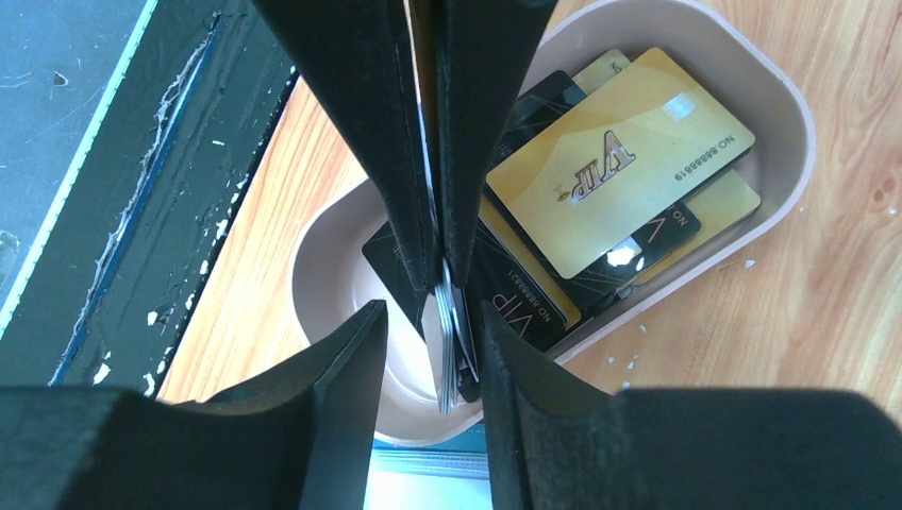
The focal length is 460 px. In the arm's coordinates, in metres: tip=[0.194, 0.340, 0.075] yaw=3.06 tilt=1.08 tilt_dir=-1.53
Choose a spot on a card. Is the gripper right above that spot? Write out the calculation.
Card: pixel (649, 128)
Spot straight below the gripper: (463, 321)
Gap right in the picture ≈ 0.079 m
Gap up in the picture ≈ 0.071 m
Picture right, in the arm's axes = (cos(yaw), sin(yaw)) = (cos(3.06), sin(3.06)) = (-0.997, 0.082)
Picture up, in the arm's axes = (-sin(yaw), cos(yaw)) = (-0.082, -0.997)
Move = gap right · picture right + gap up · picture up = 0.079 · (-0.997, 0.082) + 0.071 · (-0.082, -0.997) = (-0.085, -0.064) m
Goal = tip + move = (0.194, 0.340) + (-0.085, -0.064) = (0.109, 0.276) m
Length of the move = √((-0.085)² + (-0.064)²) = 0.106 m
Lined up (within 0.02 m)? 0.106 ≥ 0.02, so no
